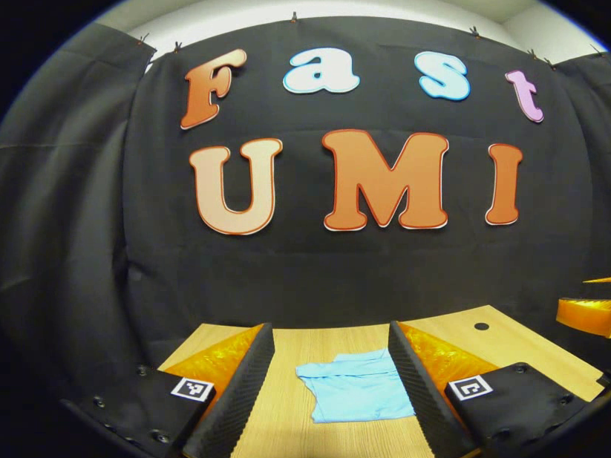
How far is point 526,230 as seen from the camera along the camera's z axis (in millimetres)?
593

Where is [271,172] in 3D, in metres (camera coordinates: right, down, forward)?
(-0.097, -0.178, 0.642)

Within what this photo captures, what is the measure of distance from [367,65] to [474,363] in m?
0.82

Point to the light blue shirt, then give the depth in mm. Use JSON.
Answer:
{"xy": [355, 387], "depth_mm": 425}

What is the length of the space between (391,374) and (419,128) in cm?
76.9

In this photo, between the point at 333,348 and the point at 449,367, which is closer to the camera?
the point at 449,367

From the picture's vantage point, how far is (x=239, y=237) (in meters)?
0.68

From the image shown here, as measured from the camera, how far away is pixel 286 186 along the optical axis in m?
0.65

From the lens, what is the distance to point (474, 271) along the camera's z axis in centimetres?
64.4

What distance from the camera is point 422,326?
650 millimetres

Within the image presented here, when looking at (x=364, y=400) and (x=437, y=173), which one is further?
(x=437, y=173)

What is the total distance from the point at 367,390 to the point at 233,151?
790 millimetres

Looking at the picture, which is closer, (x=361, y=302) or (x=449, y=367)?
(x=449, y=367)

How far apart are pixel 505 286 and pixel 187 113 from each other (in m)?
1.35

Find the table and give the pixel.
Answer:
[331,456]

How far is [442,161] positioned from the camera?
1.904 feet

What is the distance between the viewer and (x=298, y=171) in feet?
2.09

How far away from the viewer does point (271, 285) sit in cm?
70.5

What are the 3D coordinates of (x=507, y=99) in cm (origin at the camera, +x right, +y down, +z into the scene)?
(72.1, -55.8, 49.8)
